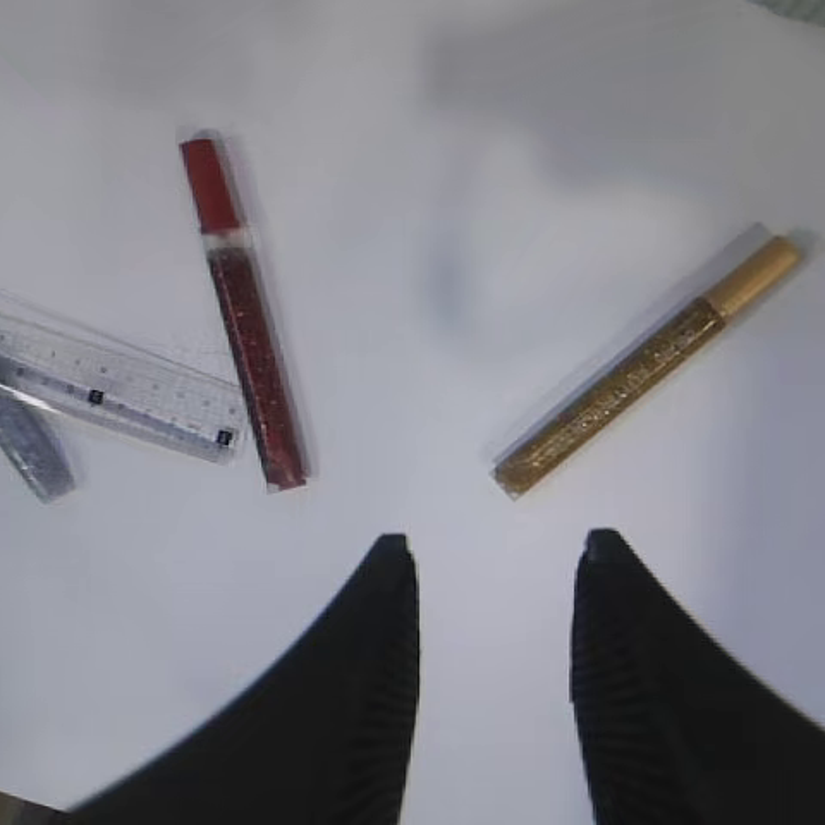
[request] Which of the red glitter glue pen at pixel (x=229, y=250) or the gold glitter glue pen at pixel (x=714, y=310) would come nearer the other if slid leftward in the camera's view?
[reply] The gold glitter glue pen.
[request] If the arm on the image's left takes whichever of the two is further left, which does it take, the red glitter glue pen at pixel (x=229, y=250) or the gold glitter glue pen at pixel (x=714, y=310)?
[reply] The red glitter glue pen.
